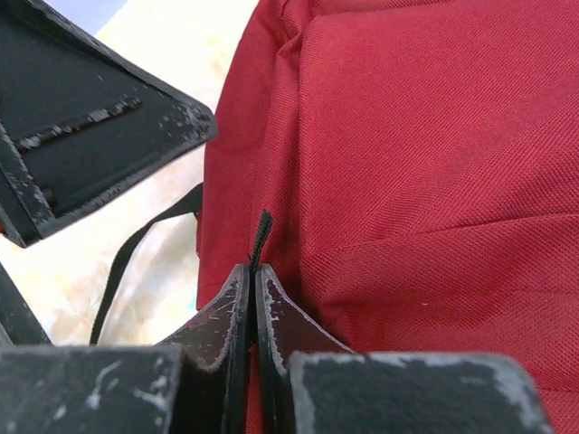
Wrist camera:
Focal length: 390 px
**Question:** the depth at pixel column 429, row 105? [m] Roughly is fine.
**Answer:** around 0.17 meters

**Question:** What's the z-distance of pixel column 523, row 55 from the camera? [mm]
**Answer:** around 169 millimeters

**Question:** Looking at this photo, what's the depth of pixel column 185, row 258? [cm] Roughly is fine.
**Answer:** around 29 centimeters

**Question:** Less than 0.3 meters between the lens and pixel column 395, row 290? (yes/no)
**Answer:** yes

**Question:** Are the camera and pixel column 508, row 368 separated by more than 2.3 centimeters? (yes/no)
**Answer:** yes

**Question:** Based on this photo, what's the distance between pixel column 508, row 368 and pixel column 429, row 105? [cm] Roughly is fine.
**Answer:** around 16 centimeters

